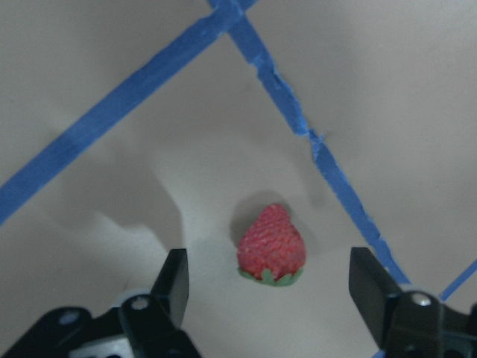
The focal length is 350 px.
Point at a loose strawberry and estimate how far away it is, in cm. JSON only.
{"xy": [271, 243], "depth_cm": 14.9}
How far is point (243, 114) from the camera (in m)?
0.15
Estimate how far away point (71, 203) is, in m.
0.14
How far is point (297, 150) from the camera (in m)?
0.16
